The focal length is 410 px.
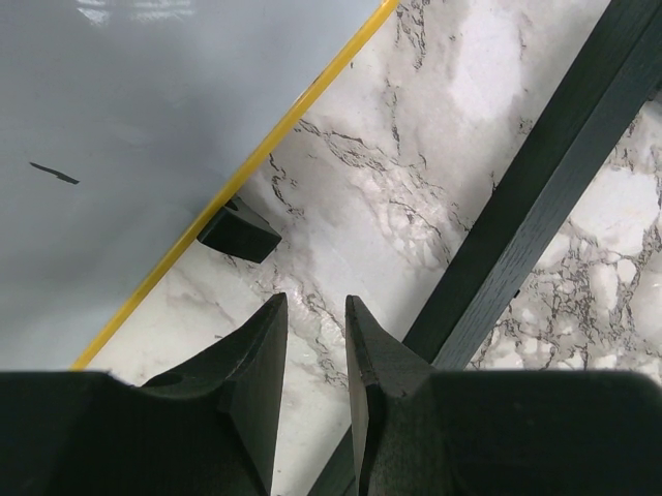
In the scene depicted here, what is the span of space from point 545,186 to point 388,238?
0.211ft

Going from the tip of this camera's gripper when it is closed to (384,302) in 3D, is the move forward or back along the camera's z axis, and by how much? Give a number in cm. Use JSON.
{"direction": "forward", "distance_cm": 4.0}

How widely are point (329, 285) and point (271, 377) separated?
3.00 inches

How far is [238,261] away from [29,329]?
7.4 cm

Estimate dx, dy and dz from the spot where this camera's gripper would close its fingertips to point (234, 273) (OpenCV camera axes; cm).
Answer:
(-3.5, -1.0, 1.9)

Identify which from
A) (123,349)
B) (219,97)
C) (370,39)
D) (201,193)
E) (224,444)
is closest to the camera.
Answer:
(224,444)

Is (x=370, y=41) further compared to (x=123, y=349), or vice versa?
(x=123, y=349)

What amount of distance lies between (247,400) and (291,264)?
0.096 m

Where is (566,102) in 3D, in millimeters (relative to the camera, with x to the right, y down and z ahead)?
(91, -59, 157)

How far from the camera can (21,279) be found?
0.320 feet

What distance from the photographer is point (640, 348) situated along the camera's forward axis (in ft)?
0.786

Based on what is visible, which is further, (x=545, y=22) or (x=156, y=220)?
(x=545, y=22)

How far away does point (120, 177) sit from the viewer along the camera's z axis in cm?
9.6

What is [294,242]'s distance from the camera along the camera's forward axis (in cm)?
16.9

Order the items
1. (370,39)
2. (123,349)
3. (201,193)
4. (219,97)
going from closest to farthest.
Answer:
(219,97)
(201,193)
(370,39)
(123,349)

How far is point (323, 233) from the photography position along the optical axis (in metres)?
0.170

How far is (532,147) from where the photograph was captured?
6.55 inches

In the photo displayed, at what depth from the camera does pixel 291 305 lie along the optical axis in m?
0.180

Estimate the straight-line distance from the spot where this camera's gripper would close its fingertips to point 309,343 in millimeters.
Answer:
48

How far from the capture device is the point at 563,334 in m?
0.222

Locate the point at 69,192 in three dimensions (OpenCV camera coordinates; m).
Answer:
(-0.059, -0.013, 0.089)

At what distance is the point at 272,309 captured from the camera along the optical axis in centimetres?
12.5

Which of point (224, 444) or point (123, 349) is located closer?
point (224, 444)

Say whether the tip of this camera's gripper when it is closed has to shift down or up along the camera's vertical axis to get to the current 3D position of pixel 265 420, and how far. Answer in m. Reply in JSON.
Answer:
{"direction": "down", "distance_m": 0.023}

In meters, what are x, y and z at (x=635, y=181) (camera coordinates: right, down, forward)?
(0.144, -0.034, 0.191)

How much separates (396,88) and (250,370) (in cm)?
11.8

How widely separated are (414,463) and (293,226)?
13.1cm
